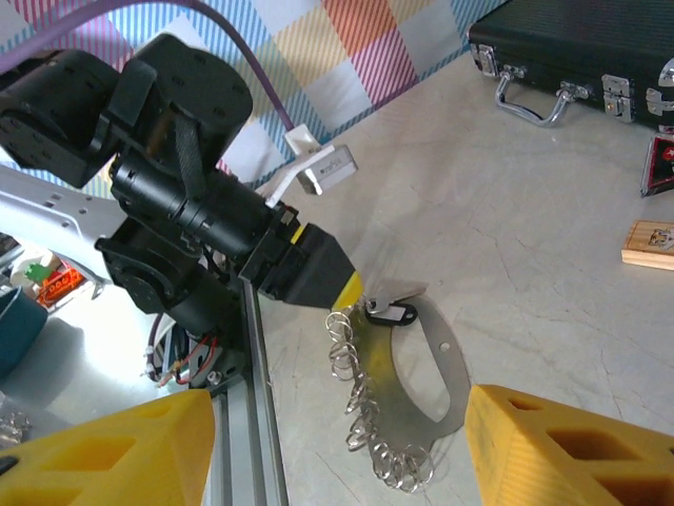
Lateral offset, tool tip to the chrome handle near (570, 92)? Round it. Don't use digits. Right twenty-two centimetres.
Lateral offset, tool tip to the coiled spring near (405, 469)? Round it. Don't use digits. Right five centimetres.
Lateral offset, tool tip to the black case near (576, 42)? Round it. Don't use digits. Right twenty-two centimetres.
